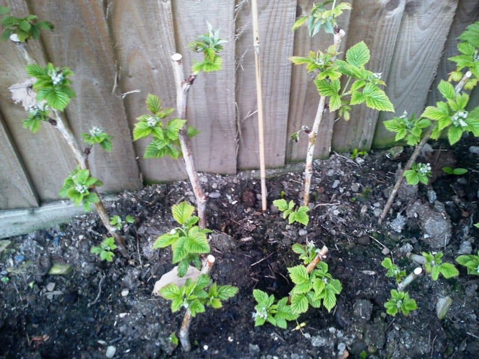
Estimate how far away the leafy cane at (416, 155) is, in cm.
76.4
